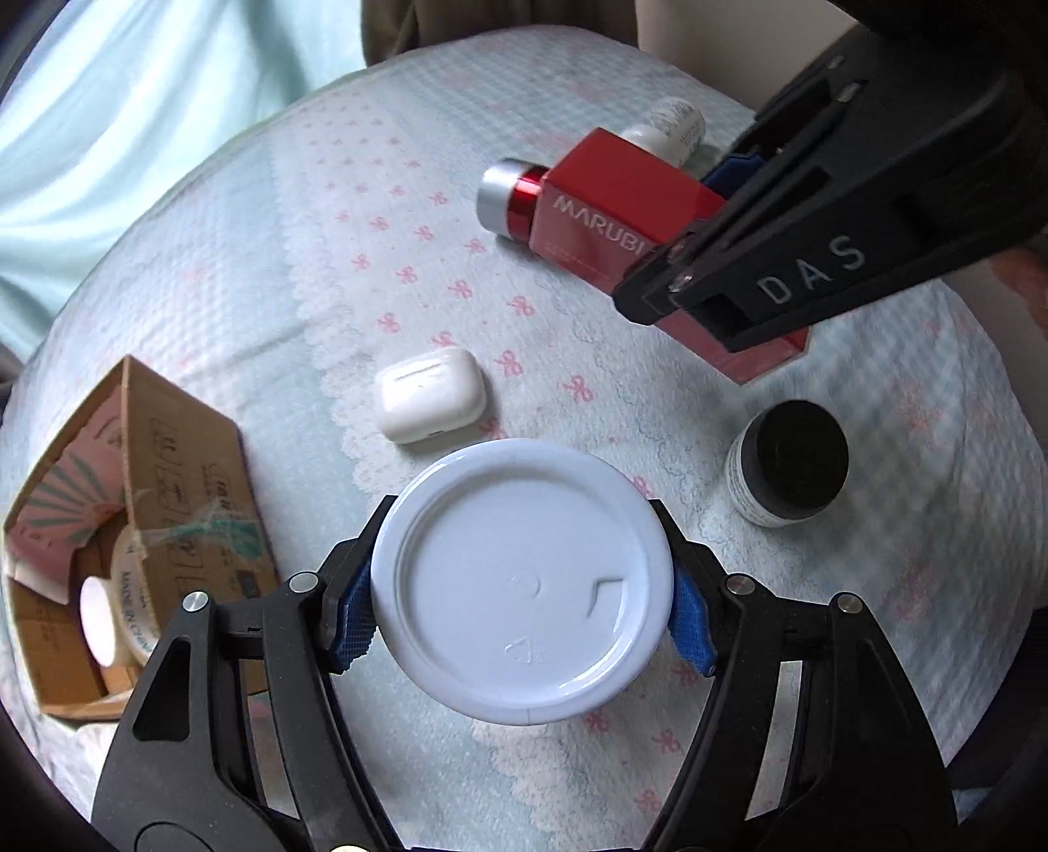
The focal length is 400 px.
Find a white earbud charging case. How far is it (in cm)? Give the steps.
Pixel: (432, 396)
Opposite edges: (377, 412), (483, 377)
Size in pixels = sqrt((483 - 377)^2 + (412 - 377)^2) = 112 px
Actual size ≈ 5.2 cm
Distance from the camera = focal length * actual size / size in pixels = 400 * 5.2 / 112 = 18.6 cm
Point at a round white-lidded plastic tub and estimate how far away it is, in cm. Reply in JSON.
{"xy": [524, 579], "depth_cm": 8.3}
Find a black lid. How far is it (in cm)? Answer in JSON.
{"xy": [788, 457], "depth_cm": 13.0}
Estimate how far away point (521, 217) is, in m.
0.197
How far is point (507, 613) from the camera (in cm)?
8.0
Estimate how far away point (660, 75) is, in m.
0.315
